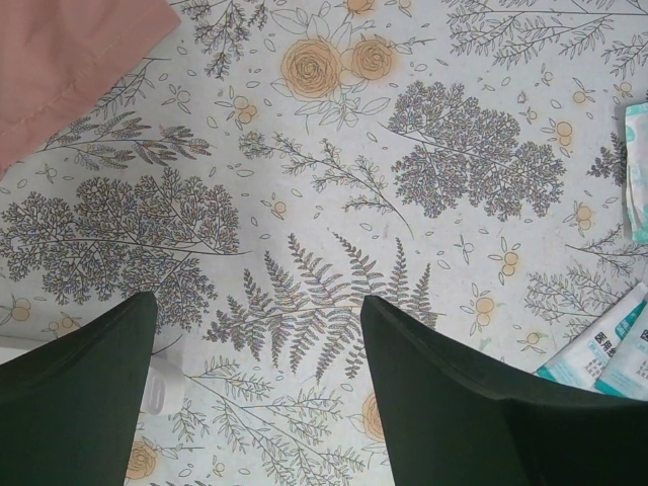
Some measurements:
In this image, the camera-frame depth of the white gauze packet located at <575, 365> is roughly 30.0 centimetres.
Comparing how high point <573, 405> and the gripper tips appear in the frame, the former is lower.
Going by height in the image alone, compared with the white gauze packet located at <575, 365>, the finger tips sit higher.
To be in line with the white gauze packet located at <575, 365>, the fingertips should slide 21.7 centimetres right.
